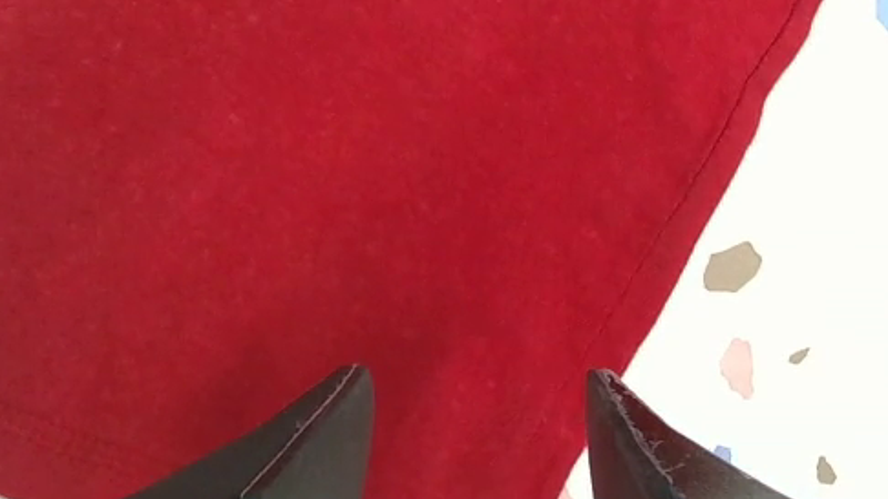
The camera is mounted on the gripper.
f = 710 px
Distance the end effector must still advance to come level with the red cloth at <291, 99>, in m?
~0.082 meters
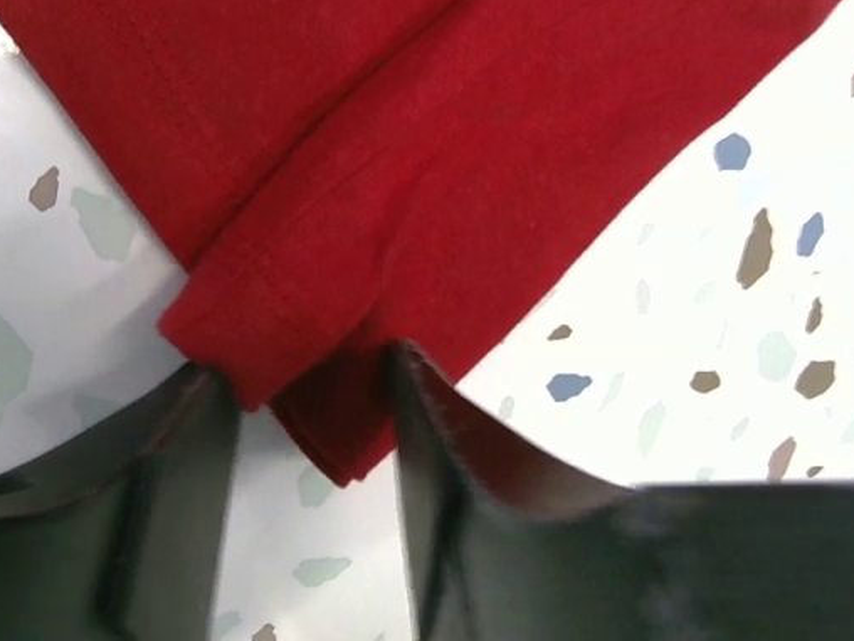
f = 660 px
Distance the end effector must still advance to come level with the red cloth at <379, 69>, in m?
~0.048 meters
